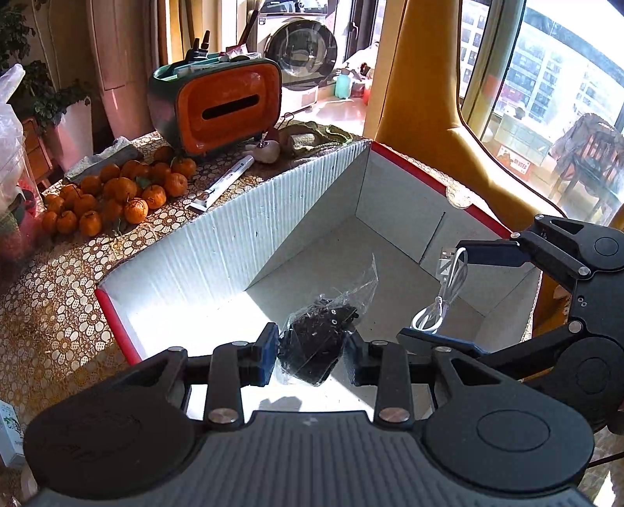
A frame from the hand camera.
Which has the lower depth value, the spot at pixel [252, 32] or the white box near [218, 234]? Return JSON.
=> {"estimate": "white box near [218, 234]"}
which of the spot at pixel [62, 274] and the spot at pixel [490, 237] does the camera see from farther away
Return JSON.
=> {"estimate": "spot at pixel [62, 274]"}
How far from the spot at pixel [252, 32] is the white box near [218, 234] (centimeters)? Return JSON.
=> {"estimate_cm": 149.1}
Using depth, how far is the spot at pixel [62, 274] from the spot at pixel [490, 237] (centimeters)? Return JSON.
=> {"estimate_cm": 47.5}
